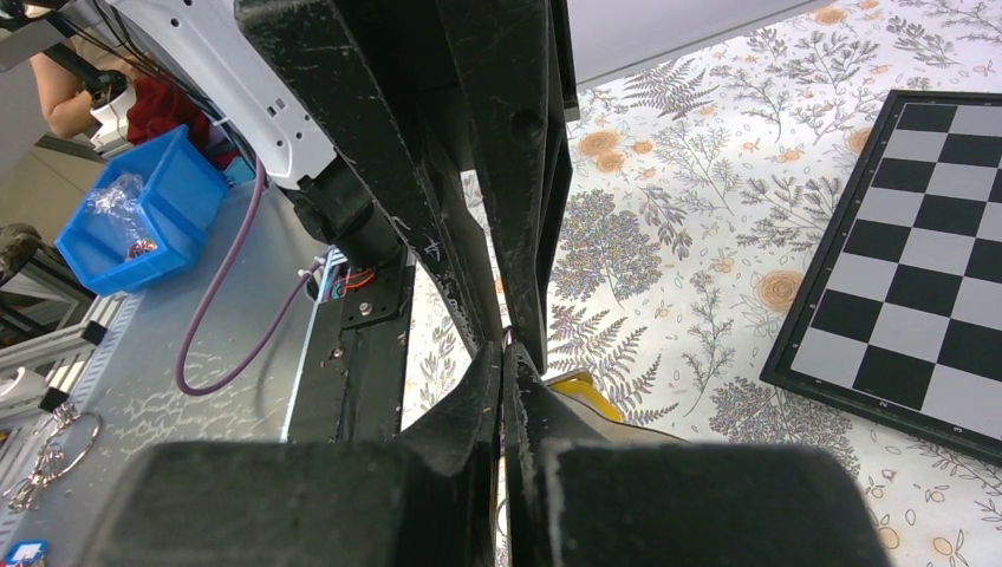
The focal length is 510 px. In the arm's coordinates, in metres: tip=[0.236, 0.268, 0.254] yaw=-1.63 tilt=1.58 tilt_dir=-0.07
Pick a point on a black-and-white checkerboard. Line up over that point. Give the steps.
Black-and-white checkerboard: pixel (889, 345)
Spot straight below the gripper: (640, 553)
Offset right in the picture ≈ 0.181 m
Offset up in the picture ≈ 0.102 m
Picture right, in the arm's axes = (cos(yaw), sin(yaw)) = (cos(-1.63), sin(-1.63)) = (-0.059, -0.998)
Picture up, in the arm's axes = (-sin(yaw), cos(yaw)) = (0.998, -0.059)
Move = offset right × picture right + offset up × picture up = 0.181 × (-0.059, -0.998) + 0.102 × (0.998, -0.059) = (0.091, -0.187) m
Goal = tip + move = (0.236, 0.268) + (0.091, -0.187) = (0.327, 0.081) m
Distance to move = √(0.091² + (-0.187)²) = 0.208 m
Lined up before the move (within 0.02 m)? 0.208 ≥ 0.02, so no
